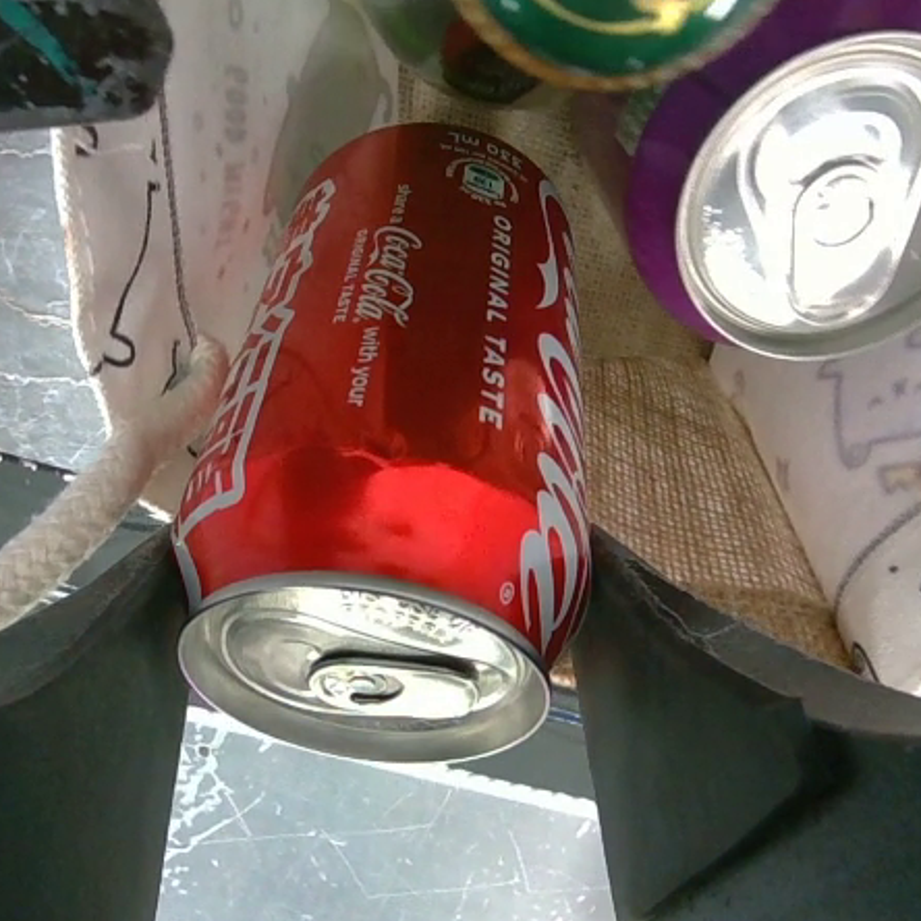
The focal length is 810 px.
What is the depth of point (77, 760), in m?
0.08
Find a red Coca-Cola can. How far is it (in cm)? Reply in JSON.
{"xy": [397, 417], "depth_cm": 10.7}
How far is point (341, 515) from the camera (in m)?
0.10
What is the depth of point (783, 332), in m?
0.15
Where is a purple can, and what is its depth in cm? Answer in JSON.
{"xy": [843, 171], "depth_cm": 13.1}
